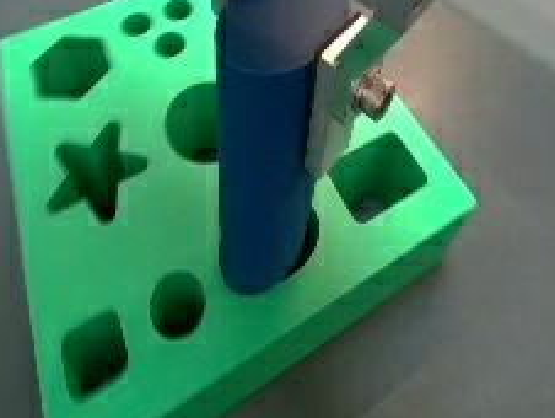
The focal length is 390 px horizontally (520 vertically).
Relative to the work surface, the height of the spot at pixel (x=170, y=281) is 4 cm.
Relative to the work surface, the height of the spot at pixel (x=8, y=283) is 0 cm.
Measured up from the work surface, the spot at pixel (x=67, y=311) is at 5 cm.
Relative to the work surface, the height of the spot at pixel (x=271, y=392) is 0 cm.
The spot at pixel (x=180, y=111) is 4 cm above the work surface.
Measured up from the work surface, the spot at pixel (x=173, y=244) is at 5 cm.
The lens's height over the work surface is 22 cm.
